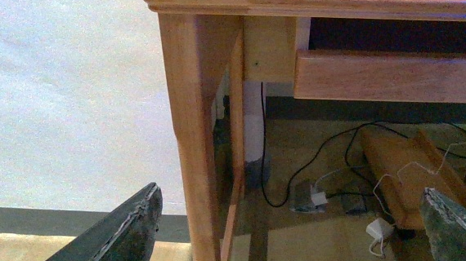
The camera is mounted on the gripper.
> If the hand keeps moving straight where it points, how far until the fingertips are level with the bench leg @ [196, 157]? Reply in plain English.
258 millimetres ahead.
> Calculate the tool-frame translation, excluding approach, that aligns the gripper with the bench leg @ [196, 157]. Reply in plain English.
You'd move 89 millimetres to the left and 165 millimetres down.
